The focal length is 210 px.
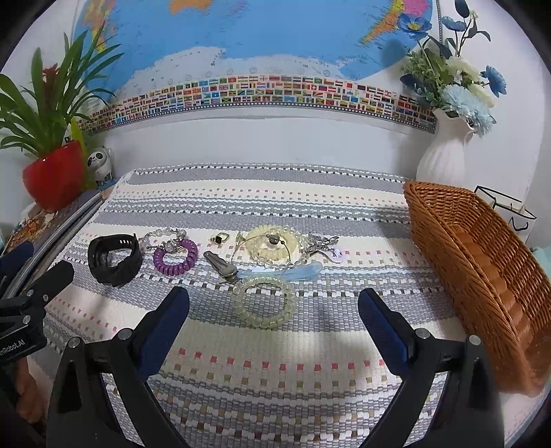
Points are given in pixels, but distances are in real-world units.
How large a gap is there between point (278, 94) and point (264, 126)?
6.5 cm

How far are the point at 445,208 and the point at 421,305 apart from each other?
0.547 ft

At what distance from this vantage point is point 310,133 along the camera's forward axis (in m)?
0.350

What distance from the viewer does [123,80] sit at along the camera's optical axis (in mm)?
280

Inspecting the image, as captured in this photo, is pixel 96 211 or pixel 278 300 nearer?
pixel 278 300

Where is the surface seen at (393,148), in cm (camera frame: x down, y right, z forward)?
(-15.9, 23.4, 34.6)

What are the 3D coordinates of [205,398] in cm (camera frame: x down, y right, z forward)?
(11.6, -4.8, 10.6)

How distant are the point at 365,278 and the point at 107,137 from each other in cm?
59.6

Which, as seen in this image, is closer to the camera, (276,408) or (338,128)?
(276,408)

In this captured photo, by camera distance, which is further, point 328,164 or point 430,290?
point 328,164

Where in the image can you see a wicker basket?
(482,276)

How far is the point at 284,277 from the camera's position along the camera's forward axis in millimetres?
192

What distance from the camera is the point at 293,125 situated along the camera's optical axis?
344 mm

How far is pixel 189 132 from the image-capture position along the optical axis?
1.179ft

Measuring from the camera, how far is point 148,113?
0.333 meters

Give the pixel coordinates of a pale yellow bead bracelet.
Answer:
(272, 241)

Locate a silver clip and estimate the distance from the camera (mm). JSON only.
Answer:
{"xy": [220, 264], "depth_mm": 204}

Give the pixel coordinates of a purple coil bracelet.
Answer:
[176,257]

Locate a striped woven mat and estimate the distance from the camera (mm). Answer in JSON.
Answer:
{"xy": [276, 362], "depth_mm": 132}

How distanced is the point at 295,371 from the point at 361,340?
5.8 cm

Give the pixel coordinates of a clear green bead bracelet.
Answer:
(265, 302)

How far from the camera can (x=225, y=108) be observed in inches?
12.98

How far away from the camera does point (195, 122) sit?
0.348m
